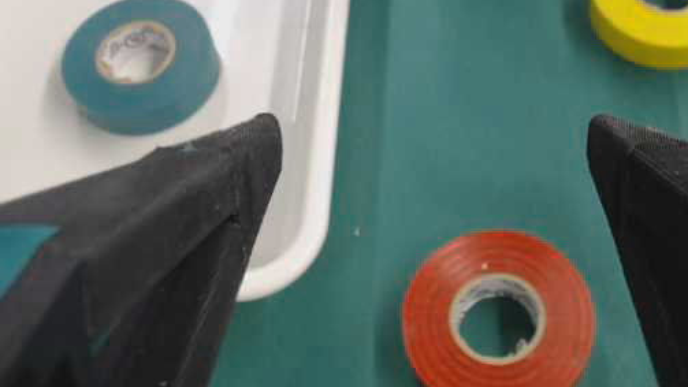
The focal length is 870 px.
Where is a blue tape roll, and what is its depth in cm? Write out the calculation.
Position in the image: (141, 63)
Endpoints: (69, 91), (210, 40)
Span in the image = √((210 - 69)² + (91 - 40)²) = 150 px
Physical span ≈ 6.8 cm
Distance from the camera = focal length × physical span / span in the image = 870 × 6.8 / 150 = 39.4 cm
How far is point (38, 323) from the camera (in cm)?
8.8
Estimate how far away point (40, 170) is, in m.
0.40
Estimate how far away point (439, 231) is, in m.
0.38
